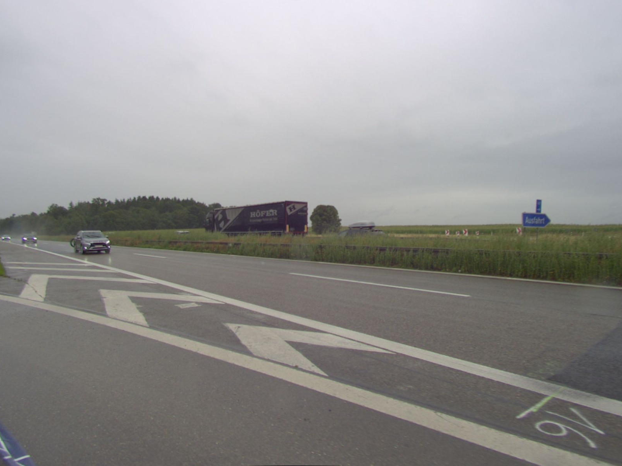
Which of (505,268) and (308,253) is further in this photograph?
(308,253)

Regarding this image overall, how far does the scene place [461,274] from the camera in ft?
40.8

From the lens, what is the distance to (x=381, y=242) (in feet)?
53.5

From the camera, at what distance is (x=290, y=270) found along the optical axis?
14.3 metres

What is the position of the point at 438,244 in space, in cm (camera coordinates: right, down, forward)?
(462, 41, 1428)

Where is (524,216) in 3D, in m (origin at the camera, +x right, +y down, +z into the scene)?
(14.02, -1.08, 26.00)

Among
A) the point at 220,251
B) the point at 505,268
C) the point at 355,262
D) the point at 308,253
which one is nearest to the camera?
the point at 505,268

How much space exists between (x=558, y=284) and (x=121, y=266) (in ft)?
55.6

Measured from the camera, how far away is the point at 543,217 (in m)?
27.2

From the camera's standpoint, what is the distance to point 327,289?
9.42 metres

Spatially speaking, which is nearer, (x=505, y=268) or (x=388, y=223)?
(x=505, y=268)

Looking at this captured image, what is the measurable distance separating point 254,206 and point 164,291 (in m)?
28.4

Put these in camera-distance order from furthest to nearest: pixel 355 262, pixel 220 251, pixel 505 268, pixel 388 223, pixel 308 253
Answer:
pixel 220 251 > pixel 388 223 > pixel 308 253 > pixel 355 262 > pixel 505 268

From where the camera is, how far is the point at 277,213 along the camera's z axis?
34.6 m

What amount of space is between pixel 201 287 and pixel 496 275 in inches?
343

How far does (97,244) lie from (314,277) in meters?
23.8

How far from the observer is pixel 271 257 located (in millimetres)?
20671

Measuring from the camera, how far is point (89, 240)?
2887 cm

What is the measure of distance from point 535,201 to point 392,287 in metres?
21.9

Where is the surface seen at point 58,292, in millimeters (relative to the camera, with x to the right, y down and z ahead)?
(-6411, 1468, 9629)

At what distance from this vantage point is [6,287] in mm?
10891

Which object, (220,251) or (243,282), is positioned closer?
(243,282)

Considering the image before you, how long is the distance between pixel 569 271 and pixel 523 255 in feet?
3.96
